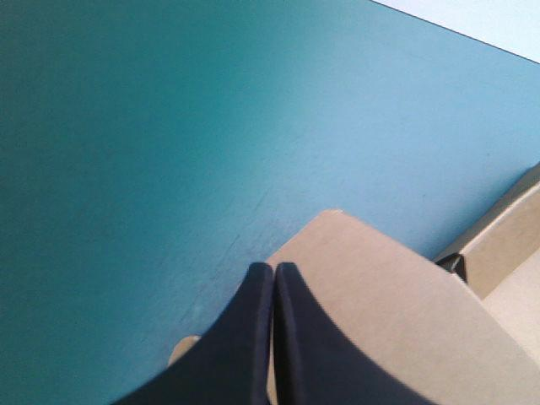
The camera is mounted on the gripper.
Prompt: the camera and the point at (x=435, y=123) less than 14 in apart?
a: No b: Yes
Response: a

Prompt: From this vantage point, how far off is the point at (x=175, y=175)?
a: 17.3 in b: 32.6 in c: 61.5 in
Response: a

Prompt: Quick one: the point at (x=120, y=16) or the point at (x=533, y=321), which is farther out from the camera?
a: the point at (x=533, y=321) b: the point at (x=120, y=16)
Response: b

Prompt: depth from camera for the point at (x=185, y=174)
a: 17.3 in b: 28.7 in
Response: a

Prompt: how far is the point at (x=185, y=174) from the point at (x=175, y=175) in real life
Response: 0.4 in

